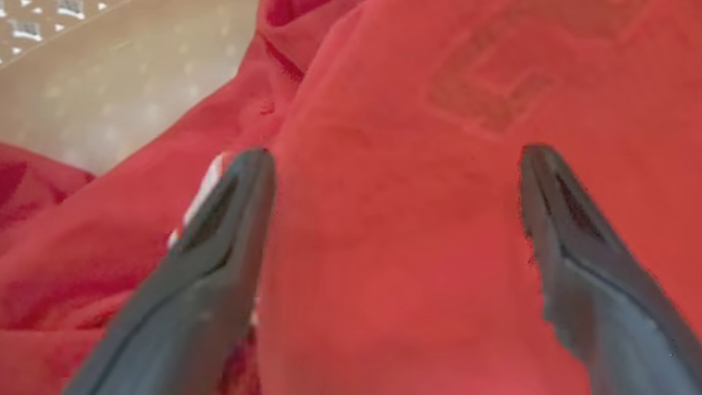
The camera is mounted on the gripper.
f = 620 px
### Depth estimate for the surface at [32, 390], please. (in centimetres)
15.4 cm.

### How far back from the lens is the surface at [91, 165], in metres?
0.181 m.

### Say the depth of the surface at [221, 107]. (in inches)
6.7 in.

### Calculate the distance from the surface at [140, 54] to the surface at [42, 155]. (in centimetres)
3.8 cm.

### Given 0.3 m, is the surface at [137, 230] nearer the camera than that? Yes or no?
Yes.

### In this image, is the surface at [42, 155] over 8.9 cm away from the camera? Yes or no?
Yes.

